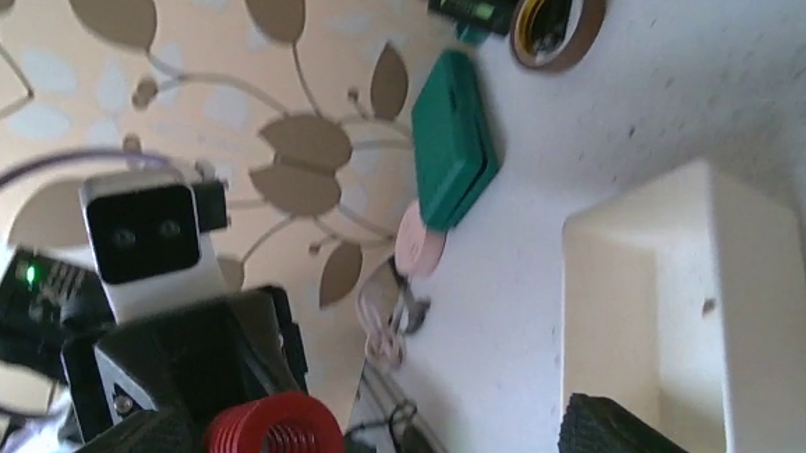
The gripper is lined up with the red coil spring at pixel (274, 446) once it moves 3 centimetres left and 5 centimetres down.
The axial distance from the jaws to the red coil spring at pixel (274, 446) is 4 centimetres.
